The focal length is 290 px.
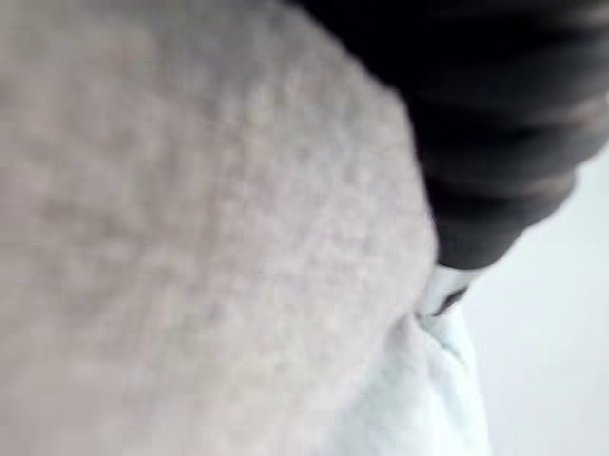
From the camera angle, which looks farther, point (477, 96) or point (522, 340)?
point (522, 340)

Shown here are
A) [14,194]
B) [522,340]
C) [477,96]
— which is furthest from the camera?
[522,340]

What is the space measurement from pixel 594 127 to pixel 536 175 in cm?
1.5

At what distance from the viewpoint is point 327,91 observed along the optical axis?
0.060 metres

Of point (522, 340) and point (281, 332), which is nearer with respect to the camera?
point (281, 332)

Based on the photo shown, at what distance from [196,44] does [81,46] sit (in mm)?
16

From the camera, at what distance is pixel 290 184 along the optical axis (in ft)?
0.193

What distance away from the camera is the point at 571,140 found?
62mm

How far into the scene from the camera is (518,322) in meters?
0.523

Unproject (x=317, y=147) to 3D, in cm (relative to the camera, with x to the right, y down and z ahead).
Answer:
(0.1, -1.9, 6.1)

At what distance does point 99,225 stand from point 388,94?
0.064 meters

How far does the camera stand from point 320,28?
59 millimetres

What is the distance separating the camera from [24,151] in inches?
1.48

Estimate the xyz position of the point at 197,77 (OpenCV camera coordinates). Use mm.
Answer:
(-19, -26, 48)

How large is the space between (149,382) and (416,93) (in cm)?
7.8

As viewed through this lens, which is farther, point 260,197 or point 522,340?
point 522,340

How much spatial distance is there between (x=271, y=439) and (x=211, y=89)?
2.60 inches

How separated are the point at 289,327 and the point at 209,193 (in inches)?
1.33

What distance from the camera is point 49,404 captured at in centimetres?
4.0

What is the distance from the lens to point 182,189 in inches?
1.91

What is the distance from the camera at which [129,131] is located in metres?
0.044

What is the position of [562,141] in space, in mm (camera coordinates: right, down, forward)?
(54, -21, 62)

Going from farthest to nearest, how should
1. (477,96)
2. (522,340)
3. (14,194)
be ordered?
(522,340)
(477,96)
(14,194)
